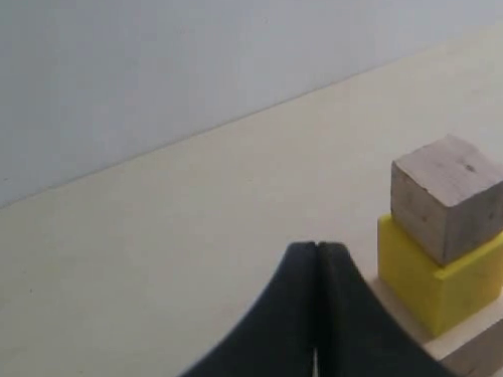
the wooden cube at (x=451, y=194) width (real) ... 7.2 centimeters
